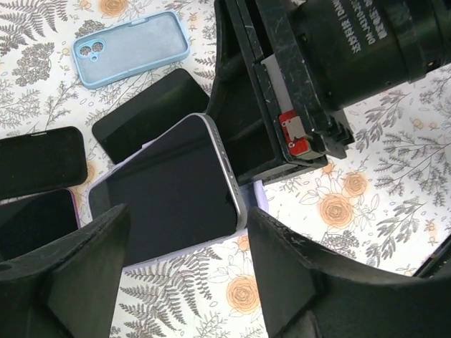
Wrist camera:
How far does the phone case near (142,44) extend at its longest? Approx. 155 mm
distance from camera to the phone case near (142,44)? Approx. 421 mm
